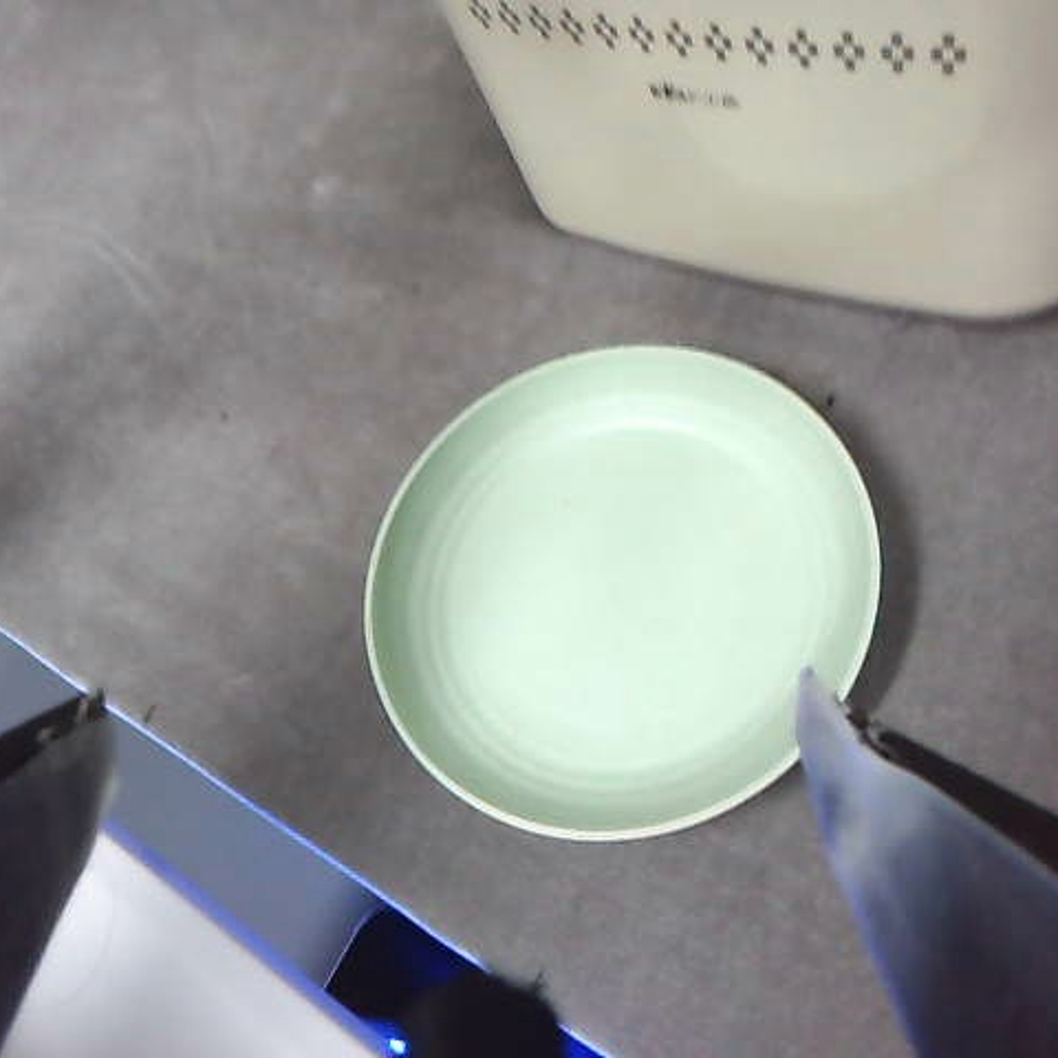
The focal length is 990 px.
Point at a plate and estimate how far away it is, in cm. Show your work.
Pixel: (627, 585)
Edge pixels: (364, 594), (878, 594)
Apparent size = 878 - 364 = 514 px
Actual size ≈ 19.6 cm
Distance = focal length · actual size / apparent size = 990 · 19.6 / 514 = 37.8 cm
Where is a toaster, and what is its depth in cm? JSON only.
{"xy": [803, 133], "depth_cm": 31.9}
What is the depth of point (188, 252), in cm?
58.7
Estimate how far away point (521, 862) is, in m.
0.373
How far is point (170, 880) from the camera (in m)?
0.432
